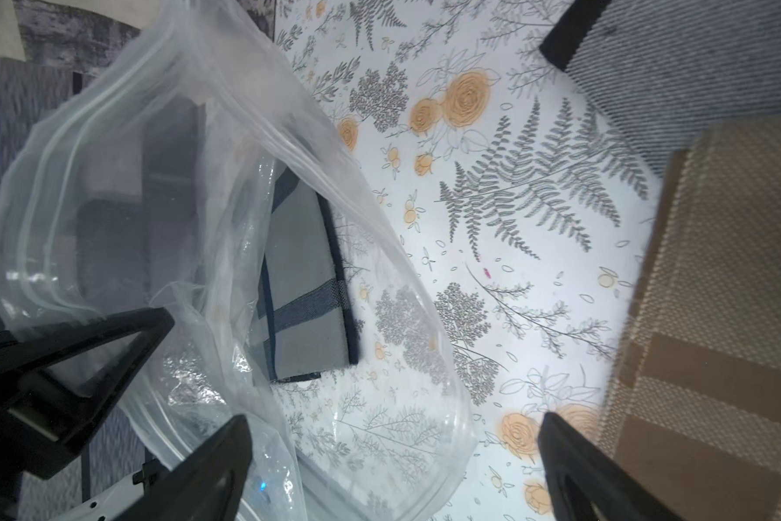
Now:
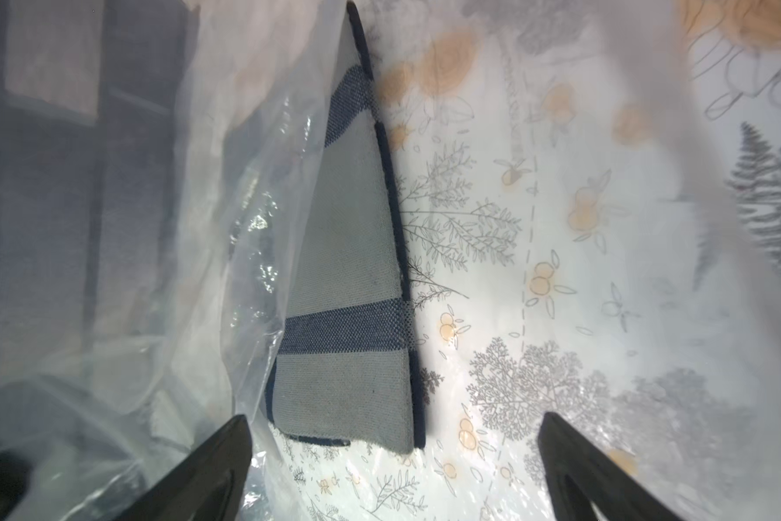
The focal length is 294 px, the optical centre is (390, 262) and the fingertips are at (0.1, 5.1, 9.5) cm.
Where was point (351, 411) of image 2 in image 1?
[317, 354]
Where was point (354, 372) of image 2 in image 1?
[317, 330]
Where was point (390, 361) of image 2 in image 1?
[333, 316]
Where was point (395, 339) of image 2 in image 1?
[333, 302]
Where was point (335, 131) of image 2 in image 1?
[289, 189]
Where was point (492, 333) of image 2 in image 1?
[382, 288]
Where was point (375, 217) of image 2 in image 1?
[317, 233]
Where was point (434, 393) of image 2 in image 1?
[361, 332]
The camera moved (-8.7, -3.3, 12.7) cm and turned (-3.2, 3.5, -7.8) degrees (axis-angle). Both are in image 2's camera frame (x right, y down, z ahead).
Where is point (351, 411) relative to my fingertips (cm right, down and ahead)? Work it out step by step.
Match in image 1: (317, 354)
Lens distortion: small
With the camera's turn undone = (317, 354) rotated by (3.2, -3.5, 7.8) degrees = (288, 326)
Parallax in y = 326 − 411 = -85 px
Pixels from centre = 326 − 262 = 64 px
Depth = (focal length × move down − pixels from centre × move ahead) ÷ parallax = (294 × (-3.3) − 64 × 12.7) ÷ (-85) = (-970.2 − 812.8) ÷ (-85) = -1783 ÷ (-85) = 21.0 cm
Right of the camera ≈ -2.8 cm
Down from the camera ≈ 9.9 cm
From the fingertips = (right, down, depth) − fingertips = (-2.8, 9.9, 21.0) − (0.1, 5.1, 9.5) = (-2.9, 4.8, 11.5) cm
Is that point where the fingertips would close? no
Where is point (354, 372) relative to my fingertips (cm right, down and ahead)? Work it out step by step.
Match in image 1: (317, 330)
Lens distortion: small
With the camera's turn undone = (317, 330) rotated by (3.2, -3.5, 7.8) degrees = (291, 302)
Parallax in y = 302 − 372 = -70 px
Pixels from centre = 302 − 262 = 40 px
Depth = (focal length × move down − pixels from centre × move ahead) ÷ parallax = (294 × (-3.3) − 40 × 12.7) ÷ (-70) = (-970.2 − 508) ÷ (-70) = -1478.2 ÷ (-70) = 21.1 cm
Right of the camera ≈ -2.6 cm
Down from the camera ≈ 7.4 cm
From the fingertips = (right, down, depth) − fingertips = (-2.6, 7.4, 21.1) − (0.1, 5.1, 9.5) = (-2.7, 2.3, 11.6) cm
Is that point where the fingertips would close? no
